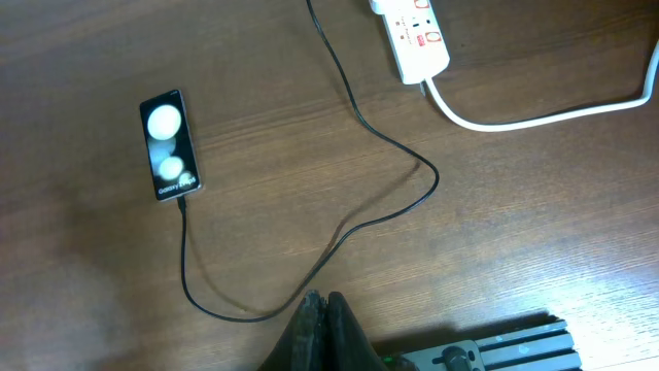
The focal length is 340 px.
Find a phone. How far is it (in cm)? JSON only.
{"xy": [175, 173], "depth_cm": 48.8}
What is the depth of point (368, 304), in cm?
41.9
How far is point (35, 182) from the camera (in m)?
0.529
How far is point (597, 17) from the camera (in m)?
0.446
